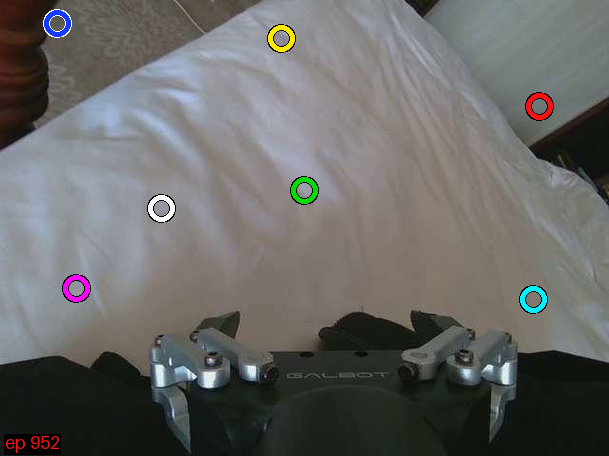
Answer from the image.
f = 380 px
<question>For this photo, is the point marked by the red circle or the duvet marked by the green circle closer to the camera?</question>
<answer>duvet marked by the green circle</answer>
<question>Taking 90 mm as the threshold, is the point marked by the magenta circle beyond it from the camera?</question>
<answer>Yes.</answer>
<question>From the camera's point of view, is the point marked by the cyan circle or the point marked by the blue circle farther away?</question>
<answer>point marked by the blue circle</answer>
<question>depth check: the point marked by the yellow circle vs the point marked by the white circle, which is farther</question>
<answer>point marked by the yellow circle</answer>
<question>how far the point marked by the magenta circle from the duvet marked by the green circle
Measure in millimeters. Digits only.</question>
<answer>213</answer>
